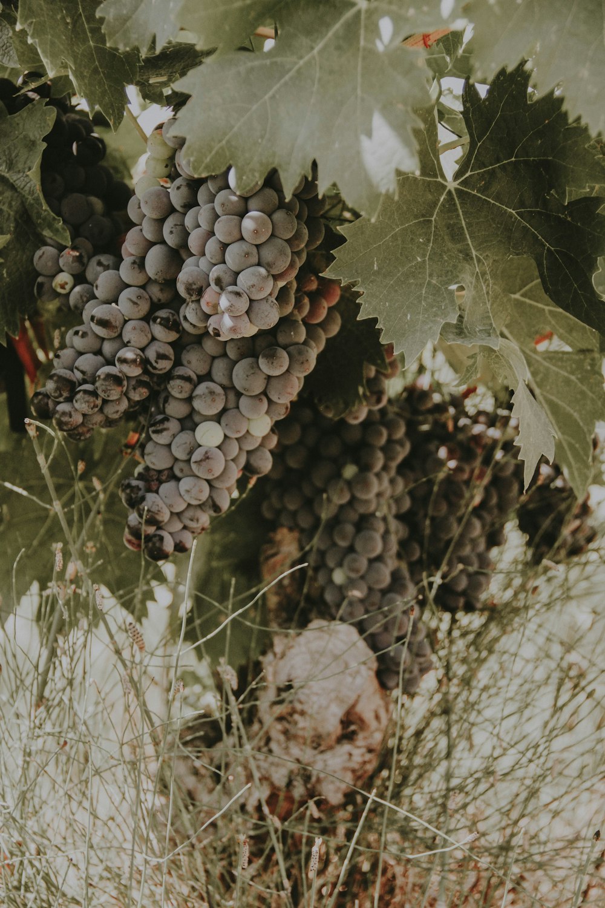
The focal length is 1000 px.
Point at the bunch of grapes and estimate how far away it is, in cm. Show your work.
Pixel: (218, 339)
Opposite edges: (185, 550), (232, 169)
Size in the image = √((232 - 185)² + (550 - 169)²) = 384 px
True size ≈ 17.5 cm
Depth = focal length × true size / size in the image = 1000 × 17.5 / 384 = 45.6 cm
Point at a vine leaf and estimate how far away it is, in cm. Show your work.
Pixel: (345, 361)
Opposite edges: (331, 414), (357, 302)
Size in the image = √((357 - 331)² + (414 - 302)²) = 115 px
True size ≈ 6.2 cm
Depth = focal length × true size / size in the image = 1000 × 6.2 / 115 = 53.9 cm
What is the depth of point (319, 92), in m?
0.397
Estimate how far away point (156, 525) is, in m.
0.457
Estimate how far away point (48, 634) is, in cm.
53.0
